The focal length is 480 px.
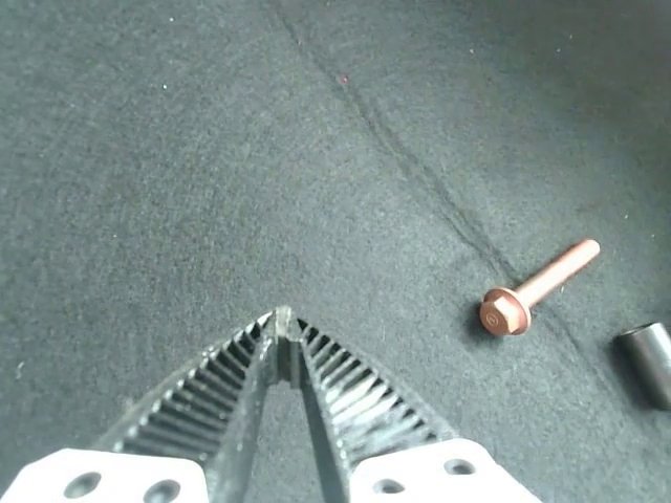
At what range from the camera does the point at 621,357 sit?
0.20 m

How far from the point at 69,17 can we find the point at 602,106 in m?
0.25

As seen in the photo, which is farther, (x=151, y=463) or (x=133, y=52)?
(x=133, y=52)

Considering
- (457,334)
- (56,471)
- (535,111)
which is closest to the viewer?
(56,471)

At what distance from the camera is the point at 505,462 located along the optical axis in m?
0.17

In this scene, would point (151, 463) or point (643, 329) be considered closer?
point (151, 463)

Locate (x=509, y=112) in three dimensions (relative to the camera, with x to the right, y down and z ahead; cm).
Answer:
(8.8, -6.4, 23.0)

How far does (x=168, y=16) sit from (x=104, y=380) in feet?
0.48

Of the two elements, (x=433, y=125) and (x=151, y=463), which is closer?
(x=151, y=463)

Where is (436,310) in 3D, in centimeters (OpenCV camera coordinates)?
(4.2, 2.5, 18.1)

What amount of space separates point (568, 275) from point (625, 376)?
0.05 m

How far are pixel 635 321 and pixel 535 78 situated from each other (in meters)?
0.13

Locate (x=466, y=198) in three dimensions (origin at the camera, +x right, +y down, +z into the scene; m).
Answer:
(0.060, -0.020, 0.204)

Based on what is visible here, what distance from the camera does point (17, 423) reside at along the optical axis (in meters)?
0.13

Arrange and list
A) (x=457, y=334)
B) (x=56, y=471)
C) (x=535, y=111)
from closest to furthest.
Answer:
(x=56, y=471) → (x=457, y=334) → (x=535, y=111)

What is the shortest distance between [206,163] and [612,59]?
0.773 feet

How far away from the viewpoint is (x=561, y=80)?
24.9 cm

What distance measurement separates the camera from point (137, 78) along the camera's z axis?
18.4 centimetres

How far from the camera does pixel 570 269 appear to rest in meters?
0.20

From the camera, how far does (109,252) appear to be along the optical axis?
15.8 cm

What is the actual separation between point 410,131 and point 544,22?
0.401ft

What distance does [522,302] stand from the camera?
0.571ft

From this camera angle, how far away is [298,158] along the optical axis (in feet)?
0.62
